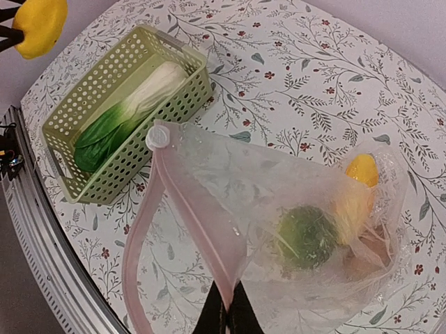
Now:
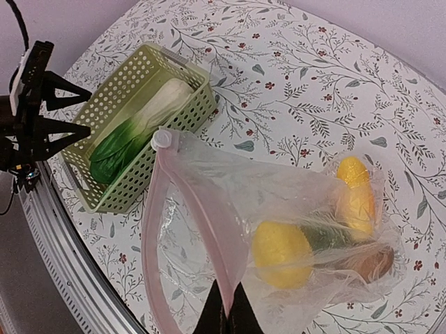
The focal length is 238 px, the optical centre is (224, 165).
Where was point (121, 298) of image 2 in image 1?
[103, 296]
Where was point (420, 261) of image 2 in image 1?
[421, 265]
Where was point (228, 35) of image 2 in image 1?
[227, 23]
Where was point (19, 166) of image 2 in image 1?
[2, 152]
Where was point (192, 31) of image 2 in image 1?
[190, 17]
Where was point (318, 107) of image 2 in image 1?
[320, 100]
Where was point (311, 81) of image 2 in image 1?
[313, 72]
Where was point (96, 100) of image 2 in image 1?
[85, 83]
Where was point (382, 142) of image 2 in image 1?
[385, 139]
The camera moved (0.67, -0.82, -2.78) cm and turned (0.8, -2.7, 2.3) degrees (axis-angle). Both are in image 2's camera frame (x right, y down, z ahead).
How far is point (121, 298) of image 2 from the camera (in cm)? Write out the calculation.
In image 1: (103, 296)
Lens distortion: too large to triangulate
Depth ≈ 36.0 cm
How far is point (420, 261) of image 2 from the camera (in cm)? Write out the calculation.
In image 1: (421, 265)
Lens distortion: too large to triangulate
Depth ≈ 25.6 cm
